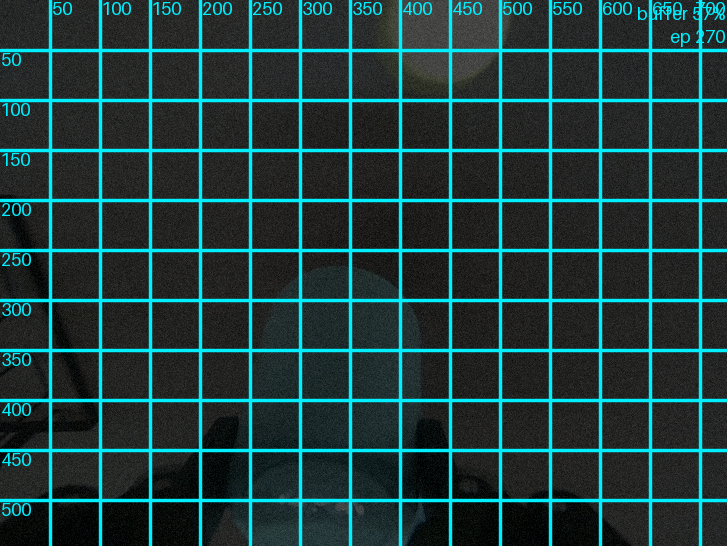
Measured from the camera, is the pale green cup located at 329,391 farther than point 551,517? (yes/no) yes
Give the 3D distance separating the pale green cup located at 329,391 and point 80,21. about 12.3 inches
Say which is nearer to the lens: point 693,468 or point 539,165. point 539,165
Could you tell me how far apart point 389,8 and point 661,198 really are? about 9.4 inches
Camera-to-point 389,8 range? about 8.7 inches
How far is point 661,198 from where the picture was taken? about 12.8 inches
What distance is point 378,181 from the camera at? about 13.1 inches
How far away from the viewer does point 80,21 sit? about 11.8 inches
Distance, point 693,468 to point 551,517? about 17.4 inches
